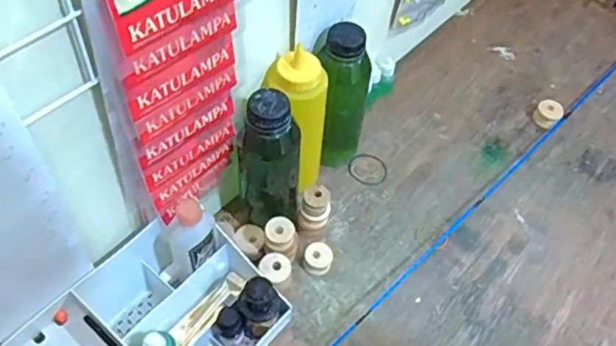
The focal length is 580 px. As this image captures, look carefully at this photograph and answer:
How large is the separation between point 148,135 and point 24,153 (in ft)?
0.364

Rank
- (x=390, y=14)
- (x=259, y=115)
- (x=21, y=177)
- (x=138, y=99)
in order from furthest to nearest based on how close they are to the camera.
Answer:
(x=390, y=14) > (x=259, y=115) > (x=138, y=99) > (x=21, y=177)

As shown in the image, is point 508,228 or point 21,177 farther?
point 508,228

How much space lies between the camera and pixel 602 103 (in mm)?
821

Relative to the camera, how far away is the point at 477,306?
63.9 cm

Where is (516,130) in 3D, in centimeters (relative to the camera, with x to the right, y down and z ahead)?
(28.5, -5.8, 79.5)

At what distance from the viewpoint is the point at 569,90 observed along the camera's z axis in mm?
819

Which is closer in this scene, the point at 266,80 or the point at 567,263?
the point at 266,80

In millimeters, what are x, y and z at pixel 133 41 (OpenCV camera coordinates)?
(-113, -85, 377)

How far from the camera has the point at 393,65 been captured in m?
0.779

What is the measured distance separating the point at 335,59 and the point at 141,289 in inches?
12.46

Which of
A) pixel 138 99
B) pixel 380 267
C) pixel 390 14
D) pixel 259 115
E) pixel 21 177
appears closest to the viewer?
pixel 21 177

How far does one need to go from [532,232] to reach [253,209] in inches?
13.17

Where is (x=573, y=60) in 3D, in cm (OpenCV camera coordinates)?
(39.4, -16.6, 86.3)

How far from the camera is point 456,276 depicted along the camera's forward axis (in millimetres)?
657

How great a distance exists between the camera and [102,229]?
1.751 ft

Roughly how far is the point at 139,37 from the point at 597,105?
2.223 feet

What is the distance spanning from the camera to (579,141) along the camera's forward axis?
0.776 m

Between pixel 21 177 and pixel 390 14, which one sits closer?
pixel 21 177

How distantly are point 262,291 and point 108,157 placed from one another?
0.633 ft

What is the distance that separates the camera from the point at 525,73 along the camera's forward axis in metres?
0.848

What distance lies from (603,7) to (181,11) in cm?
81.7
